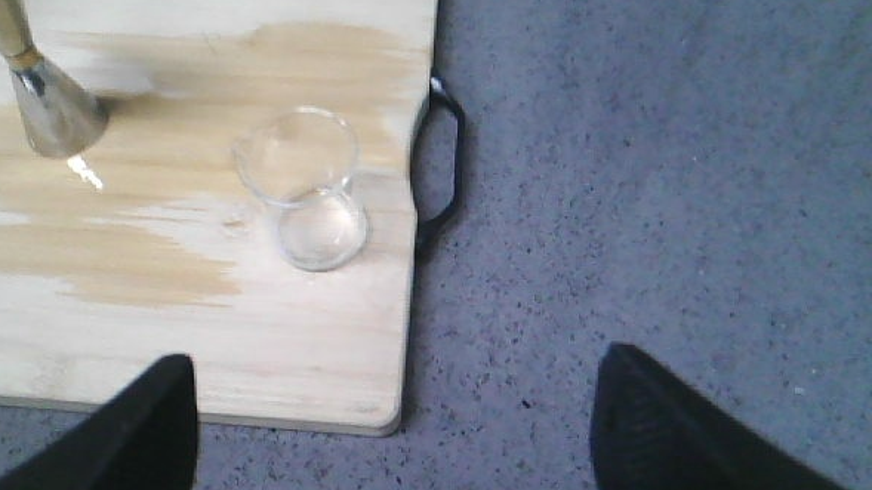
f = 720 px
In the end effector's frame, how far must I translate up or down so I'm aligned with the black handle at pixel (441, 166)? 4.3 centimeters down
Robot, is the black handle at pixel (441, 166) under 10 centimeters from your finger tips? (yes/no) No
